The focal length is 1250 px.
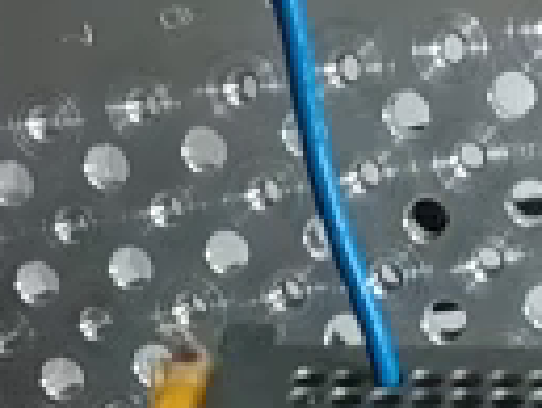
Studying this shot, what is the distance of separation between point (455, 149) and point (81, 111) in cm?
7.4

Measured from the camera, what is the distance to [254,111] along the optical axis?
247 mm

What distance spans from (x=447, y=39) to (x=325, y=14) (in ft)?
0.077

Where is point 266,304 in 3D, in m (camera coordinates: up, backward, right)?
(-0.020, -0.252, -0.001)

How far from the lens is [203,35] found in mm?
247

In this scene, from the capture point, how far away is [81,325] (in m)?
0.262

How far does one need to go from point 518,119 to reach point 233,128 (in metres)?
0.055

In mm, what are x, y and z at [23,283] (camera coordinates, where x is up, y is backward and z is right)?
(-17, -264, -50)

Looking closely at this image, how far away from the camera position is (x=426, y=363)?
0.121m

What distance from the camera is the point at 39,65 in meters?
0.255

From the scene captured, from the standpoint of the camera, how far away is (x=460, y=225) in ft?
0.788

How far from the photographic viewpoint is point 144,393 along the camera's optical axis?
261 millimetres

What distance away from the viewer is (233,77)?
0.247 m

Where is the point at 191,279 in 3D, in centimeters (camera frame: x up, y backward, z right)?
(-1.5, -25.5, -1.6)

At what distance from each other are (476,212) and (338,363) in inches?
4.77

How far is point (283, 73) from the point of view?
244 millimetres
